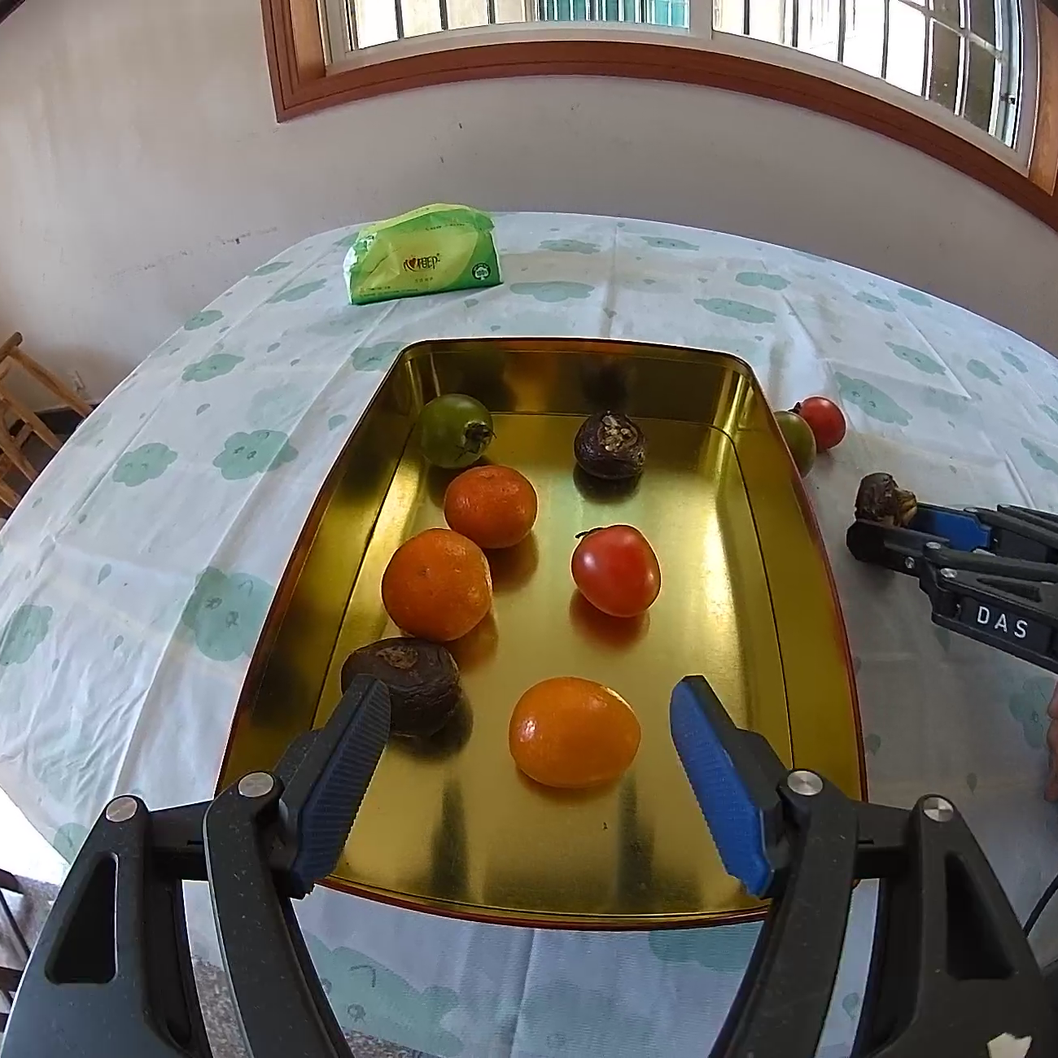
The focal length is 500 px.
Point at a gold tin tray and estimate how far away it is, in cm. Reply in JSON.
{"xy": [453, 832], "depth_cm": 14.5}
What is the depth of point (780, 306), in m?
0.37
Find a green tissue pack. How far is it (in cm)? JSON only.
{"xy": [431, 247], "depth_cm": 35.9}
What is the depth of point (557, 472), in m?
0.24
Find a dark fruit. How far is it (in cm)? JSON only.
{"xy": [607, 442], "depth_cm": 22.4}
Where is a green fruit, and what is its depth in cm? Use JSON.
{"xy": [453, 420], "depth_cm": 22.2}
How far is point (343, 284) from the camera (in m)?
0.43
